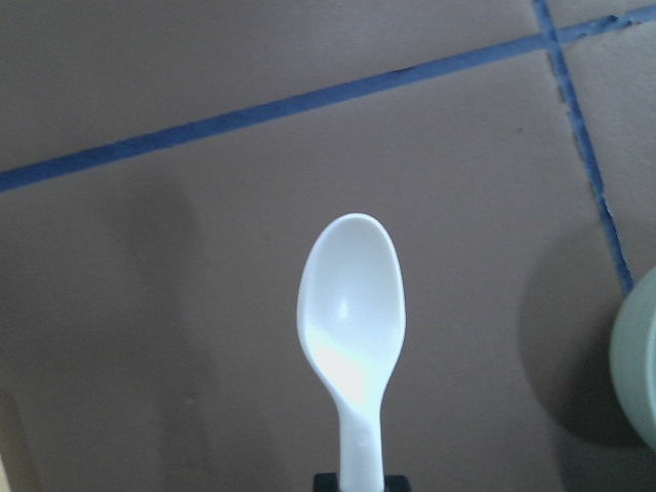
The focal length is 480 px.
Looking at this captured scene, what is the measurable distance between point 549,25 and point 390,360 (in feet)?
0.826

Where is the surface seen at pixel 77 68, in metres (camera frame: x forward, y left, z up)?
(0.251, 0.133, 0.096)

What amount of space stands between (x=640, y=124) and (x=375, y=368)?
26.1 centimetres

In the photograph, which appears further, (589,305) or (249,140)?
(589,305)

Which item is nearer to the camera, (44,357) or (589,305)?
(44,357)

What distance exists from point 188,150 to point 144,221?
45 millimetres

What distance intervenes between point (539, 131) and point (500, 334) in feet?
0.407

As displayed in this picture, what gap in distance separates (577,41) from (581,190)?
0.309 feet

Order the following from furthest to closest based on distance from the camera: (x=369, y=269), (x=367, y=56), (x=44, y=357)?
(x=367, y=56) → (x=44, y=357) → (x=369, y=269)

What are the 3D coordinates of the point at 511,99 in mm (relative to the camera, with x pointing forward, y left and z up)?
(286, -110, 90)

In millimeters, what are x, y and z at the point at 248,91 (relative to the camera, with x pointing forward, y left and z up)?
(264, 44, 87)

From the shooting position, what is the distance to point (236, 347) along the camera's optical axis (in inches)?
9.94

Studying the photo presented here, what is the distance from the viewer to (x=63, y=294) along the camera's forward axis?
24.2 cm

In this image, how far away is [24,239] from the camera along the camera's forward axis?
0.791ft

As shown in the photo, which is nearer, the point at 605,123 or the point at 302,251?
the point at 302,251

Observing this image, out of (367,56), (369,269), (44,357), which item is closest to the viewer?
(369,269)

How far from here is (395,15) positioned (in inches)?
11.01

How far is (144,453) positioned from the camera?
241mm

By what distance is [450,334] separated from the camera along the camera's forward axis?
0.270 m

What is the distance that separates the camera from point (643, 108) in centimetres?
30.0

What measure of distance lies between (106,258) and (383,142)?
163 millimetres

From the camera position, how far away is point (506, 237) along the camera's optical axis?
0.280 metres

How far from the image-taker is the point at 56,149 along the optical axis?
247mm
